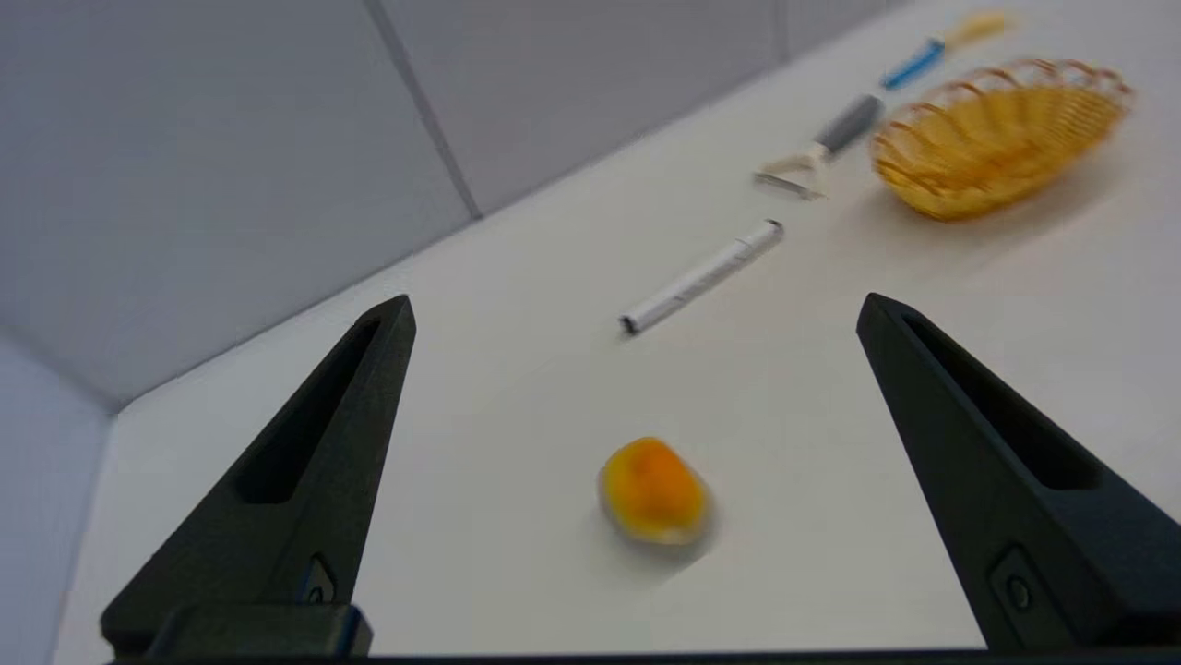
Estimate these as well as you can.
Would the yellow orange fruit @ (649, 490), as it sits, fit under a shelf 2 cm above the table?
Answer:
No
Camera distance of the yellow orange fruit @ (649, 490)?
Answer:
30.6 cm
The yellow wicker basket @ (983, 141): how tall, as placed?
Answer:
4.8 cm
